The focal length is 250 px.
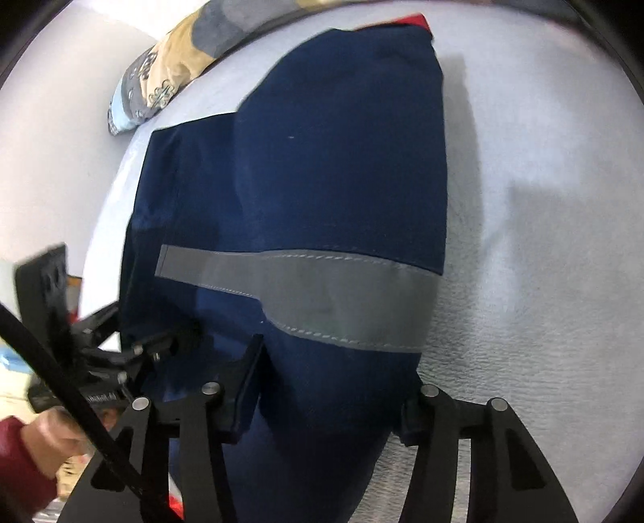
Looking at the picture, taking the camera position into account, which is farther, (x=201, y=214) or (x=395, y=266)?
(x=201, y=214)

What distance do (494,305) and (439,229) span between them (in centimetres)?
5.0

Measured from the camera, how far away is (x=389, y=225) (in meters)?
0.081

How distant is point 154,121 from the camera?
1.475ft

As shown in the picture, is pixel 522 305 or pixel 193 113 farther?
pixel 193 113

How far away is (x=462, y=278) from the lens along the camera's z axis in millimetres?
103

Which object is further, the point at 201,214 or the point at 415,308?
the point at 201,214

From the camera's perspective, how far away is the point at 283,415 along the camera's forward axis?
0.293ft

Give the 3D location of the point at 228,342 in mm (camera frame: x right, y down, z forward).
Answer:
(-54, 41, 142)

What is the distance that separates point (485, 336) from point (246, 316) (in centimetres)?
12.6

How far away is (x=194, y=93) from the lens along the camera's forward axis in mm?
336

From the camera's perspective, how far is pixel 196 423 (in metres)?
0.057

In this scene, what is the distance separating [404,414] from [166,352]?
0.134 m

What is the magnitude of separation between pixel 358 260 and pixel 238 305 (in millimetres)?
87

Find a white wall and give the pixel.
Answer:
(48, 169)

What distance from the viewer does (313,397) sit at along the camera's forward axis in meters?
0.083

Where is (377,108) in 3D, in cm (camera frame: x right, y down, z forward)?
(2.7, -7.4, 8.9)

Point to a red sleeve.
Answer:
(24, 455)

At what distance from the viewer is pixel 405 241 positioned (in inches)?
3.14
